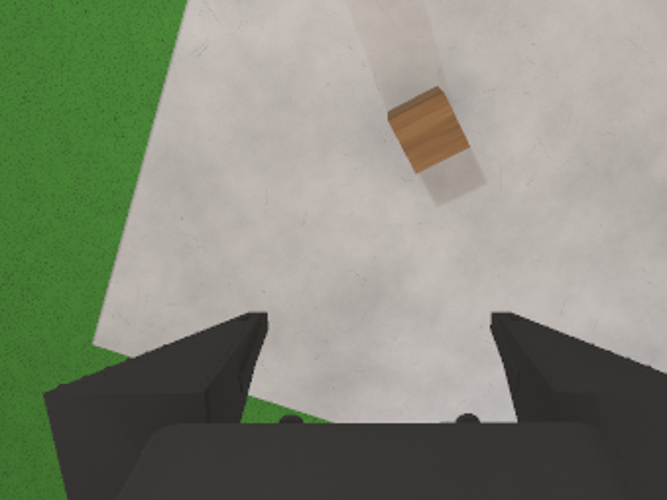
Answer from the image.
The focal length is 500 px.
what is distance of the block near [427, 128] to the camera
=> 262 mm.
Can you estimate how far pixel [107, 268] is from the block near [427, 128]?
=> 1331 mm.
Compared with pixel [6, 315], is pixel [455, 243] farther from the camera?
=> No.
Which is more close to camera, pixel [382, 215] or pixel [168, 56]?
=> Pixel [382, 215].
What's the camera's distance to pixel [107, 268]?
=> 1425 mm.
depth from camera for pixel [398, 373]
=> 370 mm.
